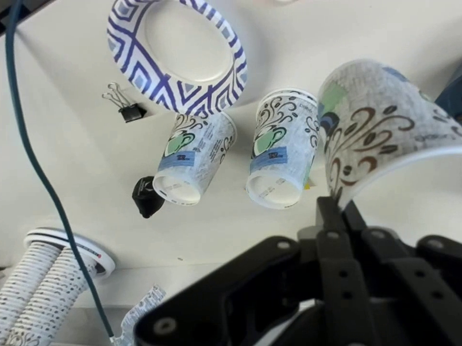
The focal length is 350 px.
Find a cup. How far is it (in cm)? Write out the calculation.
Location: (204, 136)
Edges: (166, 145), (219, 165)
Size in the image = sqrt((219 - 166)^2 + (165 - 145)^2) = 57 px
Actual size: about 7.0 cm
Distance from the camera = focal length * actual size / size in the image = 350 * 7.0 / 57 = 43.0 cm
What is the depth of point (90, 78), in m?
0.480
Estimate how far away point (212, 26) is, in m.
0.380
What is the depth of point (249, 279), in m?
0.102
